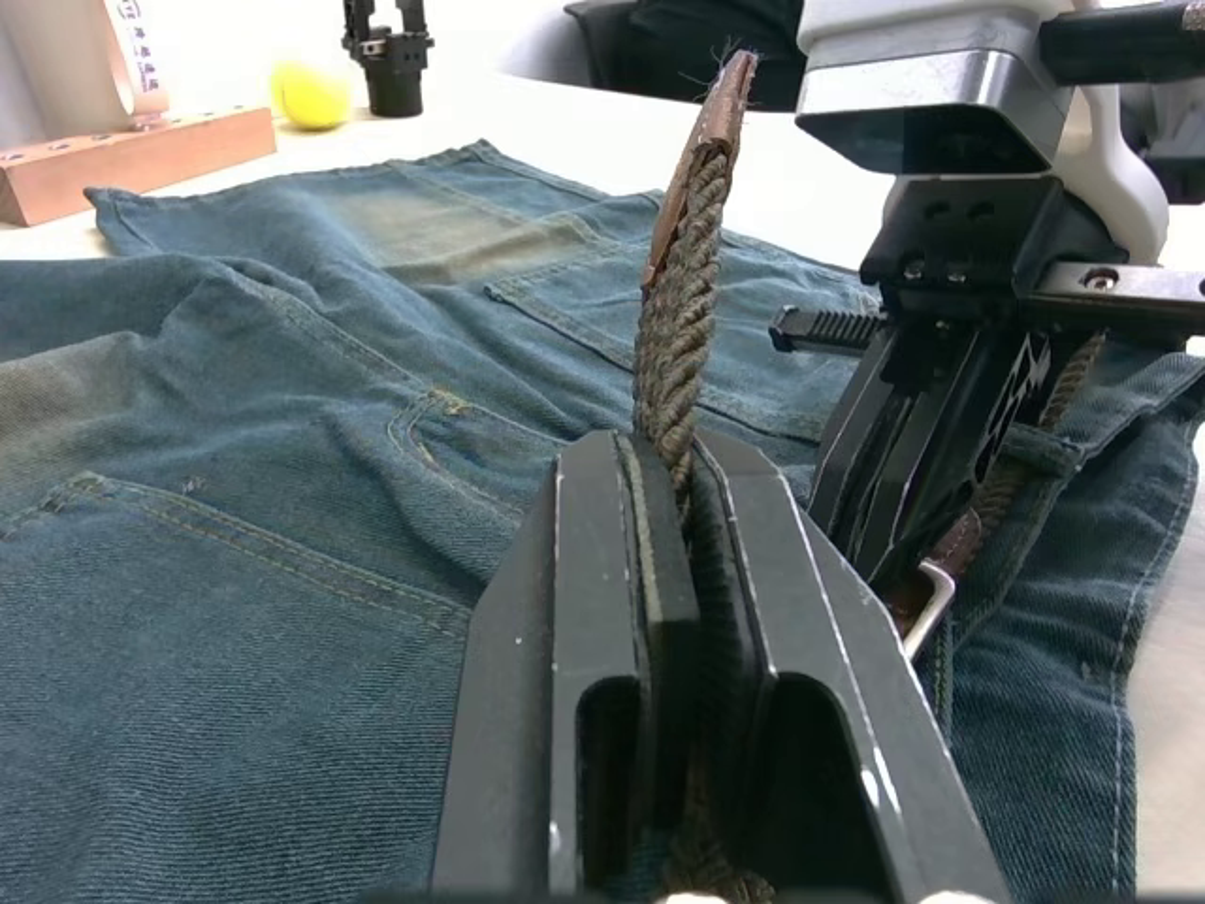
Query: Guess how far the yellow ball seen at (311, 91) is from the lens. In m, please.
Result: 0.619
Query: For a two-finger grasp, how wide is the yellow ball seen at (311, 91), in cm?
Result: 6.3
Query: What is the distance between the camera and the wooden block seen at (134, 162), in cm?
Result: 48.0
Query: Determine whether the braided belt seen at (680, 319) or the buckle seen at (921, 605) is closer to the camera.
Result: braided belt
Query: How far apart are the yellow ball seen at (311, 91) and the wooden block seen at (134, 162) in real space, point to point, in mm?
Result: 190
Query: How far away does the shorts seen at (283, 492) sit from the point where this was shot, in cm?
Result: 22.4
